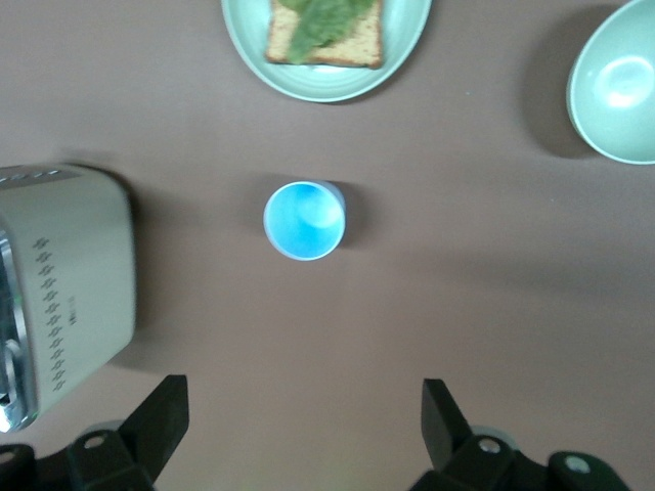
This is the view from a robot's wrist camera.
- What's the range from the camera to the spot at (469, 119) (millimeters)?
- 403 mm.
- What's the range from the camera to the spot at (164, 351) (millimeters)?
- 556 mm.
- What's the range from the camera to the spot at (509, 343) (millimeters)?
- 468 mm.
- What's the range from the camera to the spot at (194, 256) (millimeters)?
- 502 mm.
- What's the range from the camera to the spot at (159, 457) (millimeters)?
- 126 mm.
- What's the range from the camera to the spot at (81, 71) (millimeters)?
- 453 mm.
- Guess how far the spot at (161, 255) is from the lens. Measure in millimeters.
- 510 mm.
